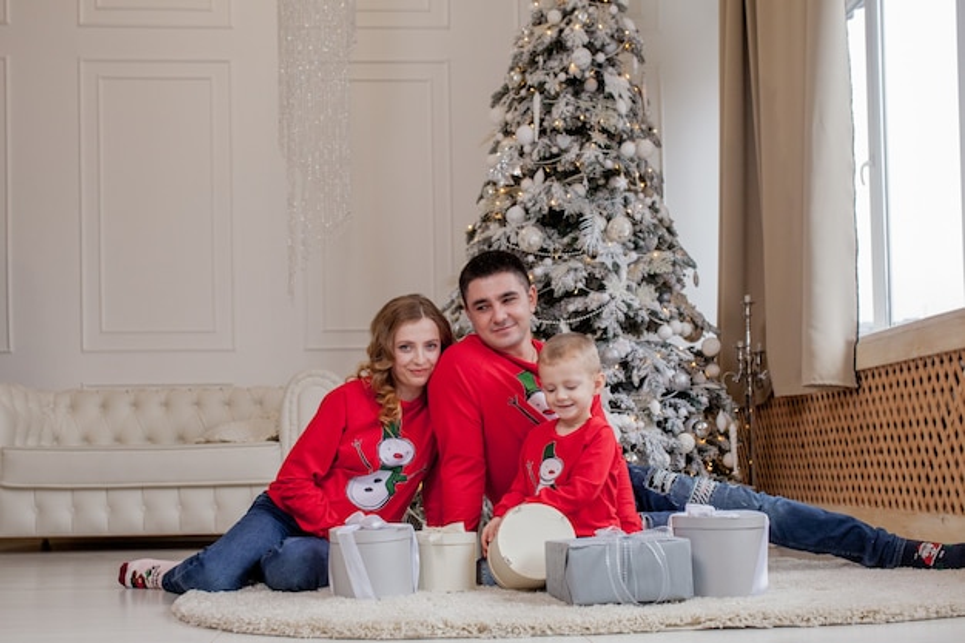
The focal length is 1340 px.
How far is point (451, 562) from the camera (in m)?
3.037
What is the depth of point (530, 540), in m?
3.012
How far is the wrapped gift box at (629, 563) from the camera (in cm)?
272.9
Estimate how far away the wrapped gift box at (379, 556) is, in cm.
291.6
